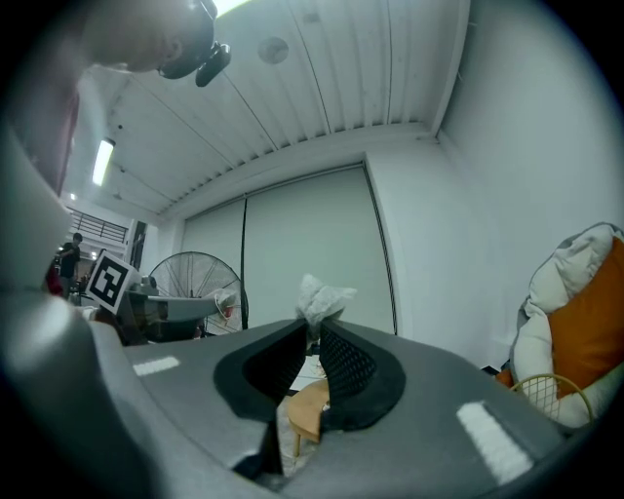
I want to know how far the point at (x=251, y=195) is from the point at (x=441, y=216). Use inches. The point at (x=441, y=216) lies at a distance from the point at (x=251, y=195) of about 93.6 inches.
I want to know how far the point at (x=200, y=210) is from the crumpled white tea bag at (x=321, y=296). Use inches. The crumpled white tea bag at (x=321, y=296) lies at a distance from the point at (x=200, y=210) of about 124.2 inches.
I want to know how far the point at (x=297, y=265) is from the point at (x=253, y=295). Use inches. The point at (x=253, y=295) lies at a distance from the point at (x=297, y=265) of about 27.2 inches.
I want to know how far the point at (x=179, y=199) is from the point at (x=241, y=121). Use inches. The point at (x=241, y=121) lies at a distance from the point at (x=179, y=199) of about 87.6 inches.
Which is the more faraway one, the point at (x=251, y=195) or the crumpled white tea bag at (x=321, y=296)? Out of the point at (x=251, y=195) and the crumpled white tea bag at (x=321, y=296), the one further from the camera is the point at (x=251, y=195).
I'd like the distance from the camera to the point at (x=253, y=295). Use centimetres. In camera coordinates, the point at (x=253, y=295) has a depth of 168.2 centimetres.
